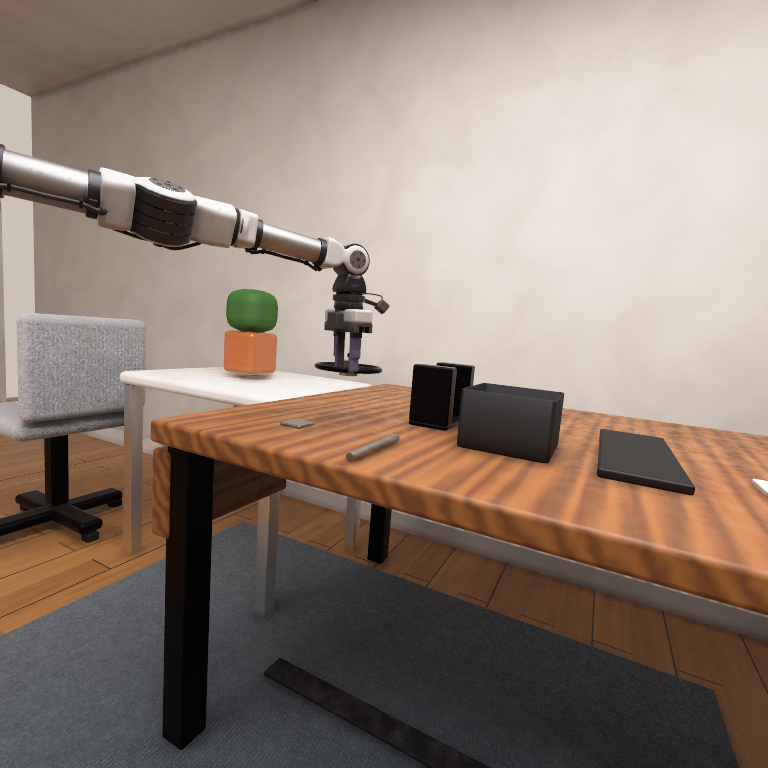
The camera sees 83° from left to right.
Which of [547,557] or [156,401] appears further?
[156,401]

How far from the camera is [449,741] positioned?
105.0 centimetres

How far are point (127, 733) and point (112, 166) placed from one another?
3.468 meters

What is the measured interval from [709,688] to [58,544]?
2412mm

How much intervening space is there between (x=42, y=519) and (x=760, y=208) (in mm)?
3075

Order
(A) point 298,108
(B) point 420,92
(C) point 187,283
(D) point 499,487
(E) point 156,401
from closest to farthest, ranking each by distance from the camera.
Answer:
(D) point 499,487, (B) point 420,92, (A) point 298,108, (C) point 187,283, (E) point 156,401

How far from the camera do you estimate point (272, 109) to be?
242.6 centimetres

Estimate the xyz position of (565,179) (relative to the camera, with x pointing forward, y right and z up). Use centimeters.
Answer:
(177.2, 74.8, 84.3)

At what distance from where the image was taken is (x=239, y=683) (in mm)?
1171

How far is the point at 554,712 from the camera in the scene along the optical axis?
3.797 ft

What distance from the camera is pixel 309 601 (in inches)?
60.79

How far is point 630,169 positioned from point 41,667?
2529 mm

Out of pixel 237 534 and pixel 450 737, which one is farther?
pixel 237 534

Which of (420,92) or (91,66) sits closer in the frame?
(420,92)

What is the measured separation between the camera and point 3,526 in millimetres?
1758

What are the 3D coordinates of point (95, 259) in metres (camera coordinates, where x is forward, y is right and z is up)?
(3.284, -2.205, 0.952)

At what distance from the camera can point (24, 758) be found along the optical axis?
93.4cm

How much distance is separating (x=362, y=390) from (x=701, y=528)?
3.815 ft

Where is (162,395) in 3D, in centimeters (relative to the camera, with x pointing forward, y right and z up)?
(303.7, -156.5, -8.1)

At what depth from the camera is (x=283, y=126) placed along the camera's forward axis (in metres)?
2.399

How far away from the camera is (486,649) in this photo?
4.506 feet

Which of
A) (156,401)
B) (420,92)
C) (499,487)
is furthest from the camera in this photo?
(156,401)

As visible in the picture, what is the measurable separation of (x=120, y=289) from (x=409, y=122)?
7.907 feet
